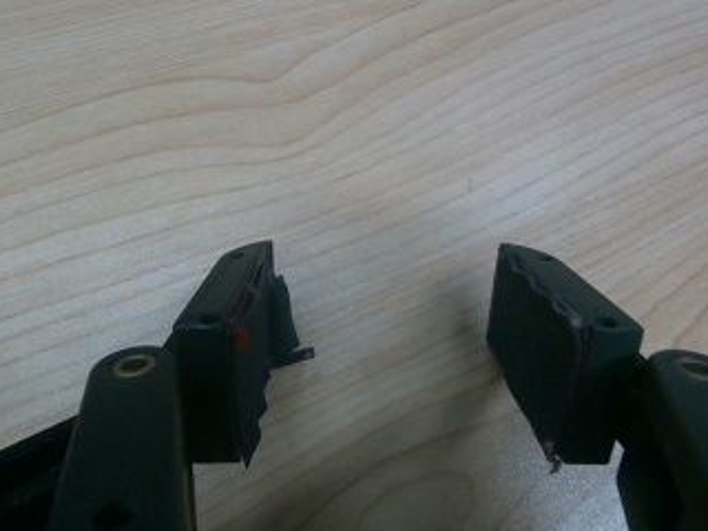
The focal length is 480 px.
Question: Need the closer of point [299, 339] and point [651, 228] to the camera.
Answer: point [299, 339]

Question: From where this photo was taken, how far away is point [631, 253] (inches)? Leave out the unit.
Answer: 5.9

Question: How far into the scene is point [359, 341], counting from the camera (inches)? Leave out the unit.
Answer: 5.3

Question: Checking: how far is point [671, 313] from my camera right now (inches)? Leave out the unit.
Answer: 5.7

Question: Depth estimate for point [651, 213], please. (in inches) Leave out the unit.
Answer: 6.0

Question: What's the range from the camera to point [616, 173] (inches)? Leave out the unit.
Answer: 6.2

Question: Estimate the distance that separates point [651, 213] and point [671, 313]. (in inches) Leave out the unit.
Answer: 1.3

